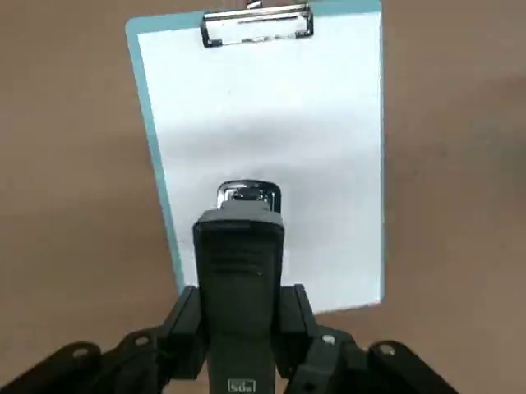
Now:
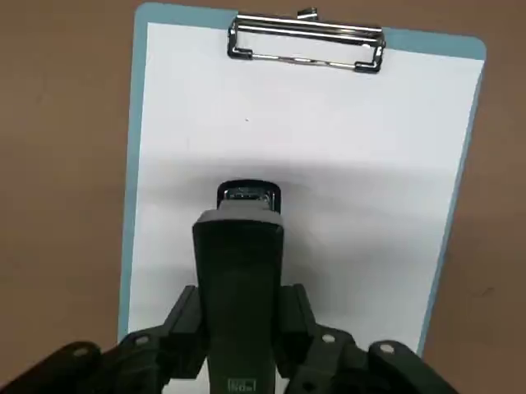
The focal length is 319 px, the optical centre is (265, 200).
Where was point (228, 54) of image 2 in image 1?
[205, 46]
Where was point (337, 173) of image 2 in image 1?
[300, 114]
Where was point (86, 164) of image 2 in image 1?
[118, 152]
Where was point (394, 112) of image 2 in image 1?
[329, 62]
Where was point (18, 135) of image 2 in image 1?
[58, 142]
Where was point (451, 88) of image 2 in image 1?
[363, 36]
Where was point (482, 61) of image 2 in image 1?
[379, 12]
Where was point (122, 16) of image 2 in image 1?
[115, 32]
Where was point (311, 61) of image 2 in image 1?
[265, 38]
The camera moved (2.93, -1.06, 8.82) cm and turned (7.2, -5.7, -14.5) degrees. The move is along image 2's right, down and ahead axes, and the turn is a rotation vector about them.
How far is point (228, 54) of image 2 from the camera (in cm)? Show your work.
Match in image 1: (205, 46)
Lens distortion: small
Without the rotation = (205, 46) rotated by (-7.2, 5.7, 14.5) degrees = (272, 88)
Parallax in x = 272 - 228 = 44 px
Pixels from centre = 272 - 265 = 7 px
Depth = (focal length * move right - pixels from centre * move ahead) / parallax = (319 * 2.93 - 7 * 8.82) / 44 = (934.67 - 61.74) / 44 = 872.93 / 44 = 19.8 cm
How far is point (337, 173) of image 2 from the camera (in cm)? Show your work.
Match in image 1: (300, 114)
Lens distortion: small
Without the rotation = (300, 114) rotated by (-7.2, 5.7, 14.5) degrees = (347, 170)
Parallax in x = 347 - 337 = 10 px
Pixels from centre = 347 - 265 = 82 px
Depth = (focal length * move right - pixels from centre * move ahead) / parallax = (319 * 2.93 - 82 * 8.82) / 10 = (934.67 - 723.24) / 10 = 211.43 / 10 = 21.1 cm
